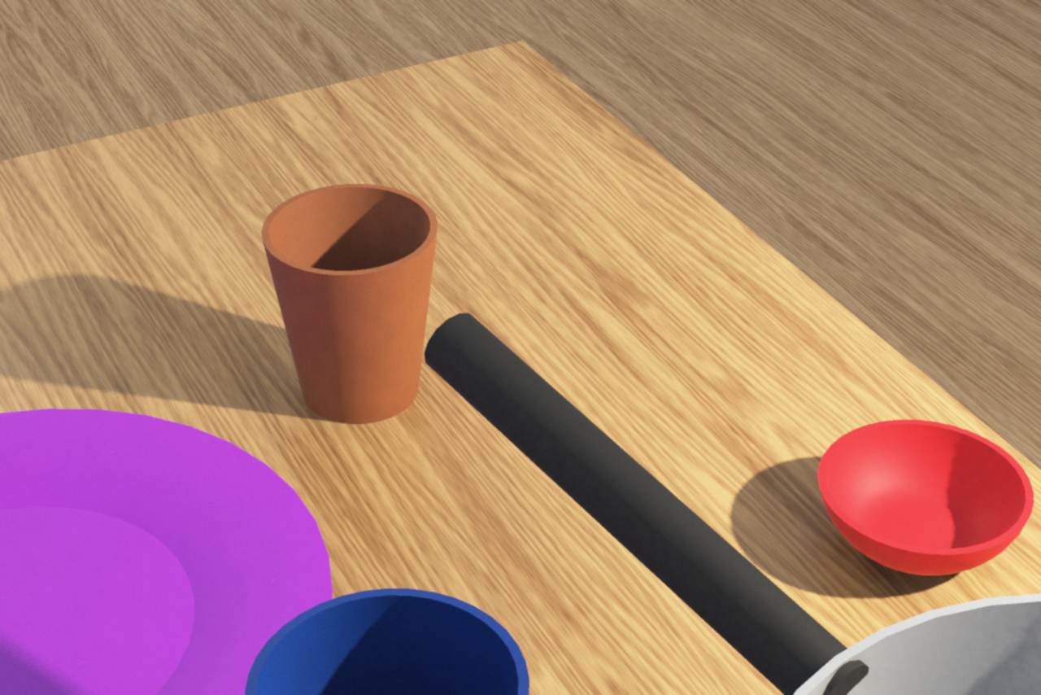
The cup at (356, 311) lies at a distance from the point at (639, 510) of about 23.2 centimeters.
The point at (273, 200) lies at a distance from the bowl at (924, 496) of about 37.7 centimeters.
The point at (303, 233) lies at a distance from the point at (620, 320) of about 15.7 centimeters.
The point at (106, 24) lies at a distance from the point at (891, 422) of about 214.2 centimeters.
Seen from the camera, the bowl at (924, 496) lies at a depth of 72.6 centimeters.
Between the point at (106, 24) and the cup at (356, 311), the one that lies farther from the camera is the point at (106, 24).
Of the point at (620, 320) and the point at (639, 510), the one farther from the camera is the point at (620, 320).
